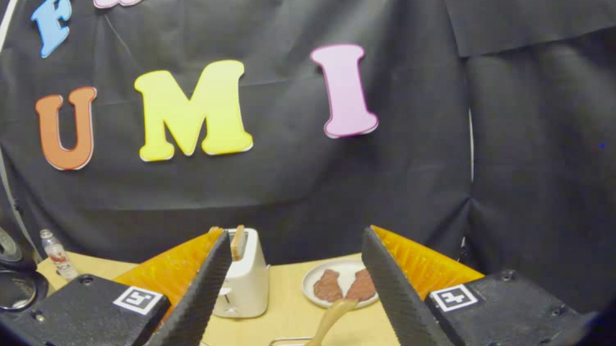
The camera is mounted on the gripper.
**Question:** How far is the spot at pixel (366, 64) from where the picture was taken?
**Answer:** 77 centimetres

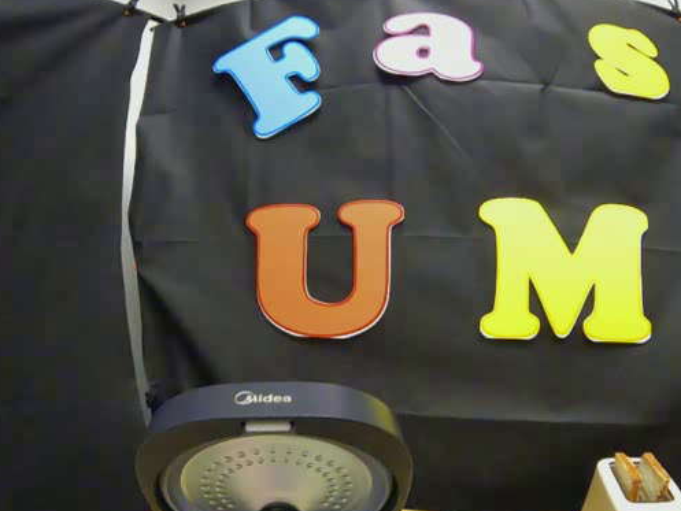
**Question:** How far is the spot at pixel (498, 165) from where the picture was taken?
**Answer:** 80 centimetres

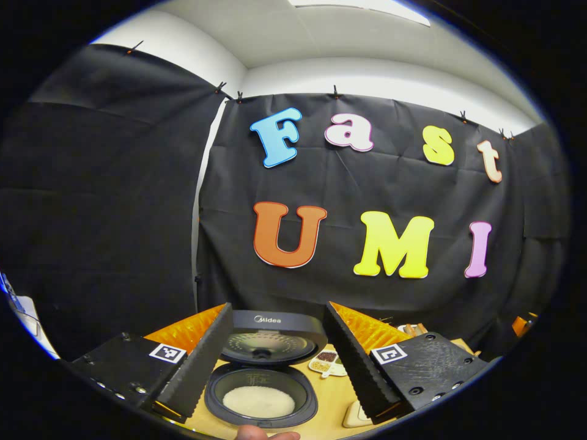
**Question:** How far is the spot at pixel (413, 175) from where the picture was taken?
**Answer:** 73 centimetres

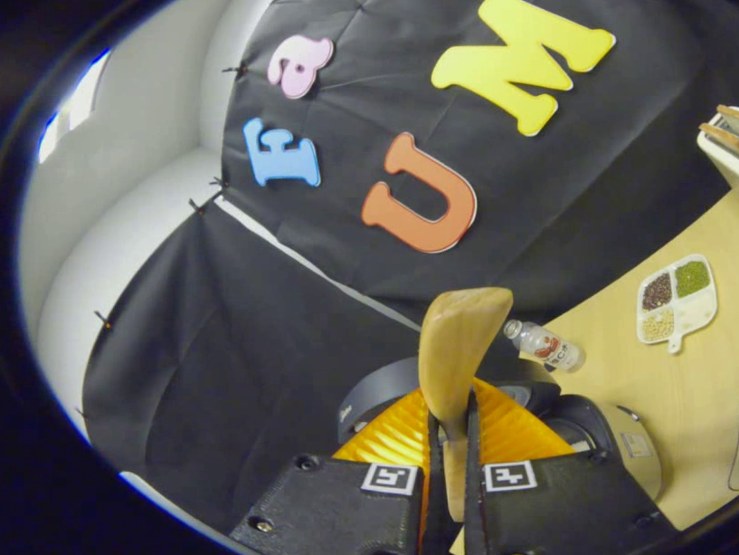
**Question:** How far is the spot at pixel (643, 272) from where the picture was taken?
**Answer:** 40 centimetres

